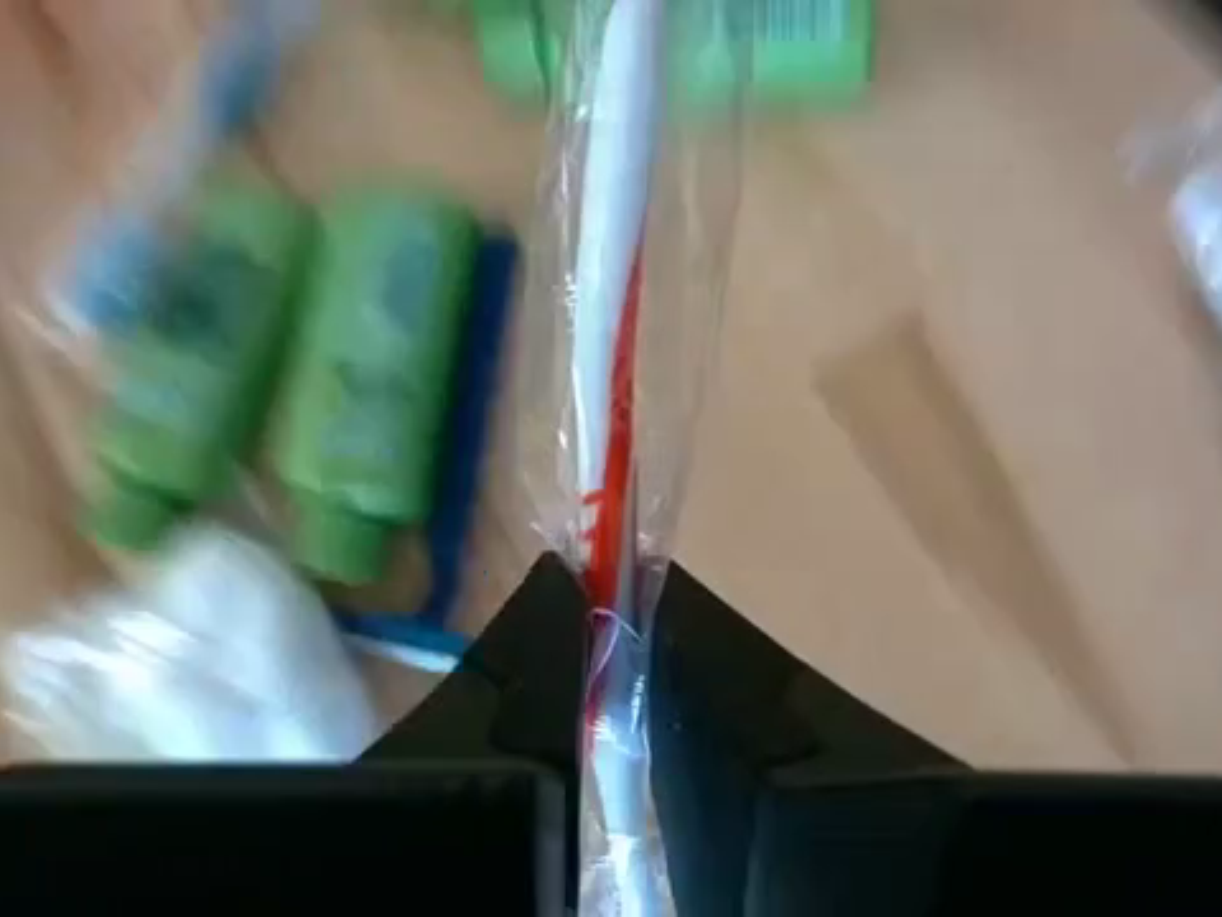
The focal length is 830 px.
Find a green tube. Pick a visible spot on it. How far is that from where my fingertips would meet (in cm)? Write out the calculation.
Where the fingertips would meet: at (606, 610), depth ≈ 11.0 cm
Green tube: at (385, 309), depth ≈ 19.5 cm
Ahead = object depth - fingertip depth = 19.5 - 11.0 = 8.5 cm
Right of the fingertips ≈ -4.4 cm
Down from the fingertips ≈ -5.6 cm
Distance = sqrt(ahead^2 + right^2 + down^2) = sqrt(8.5^2 + (-4.4)^2 + (-5.6)^2) = 11.1 cm
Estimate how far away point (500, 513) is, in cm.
21.1
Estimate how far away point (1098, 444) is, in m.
0.194
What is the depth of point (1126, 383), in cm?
19.5
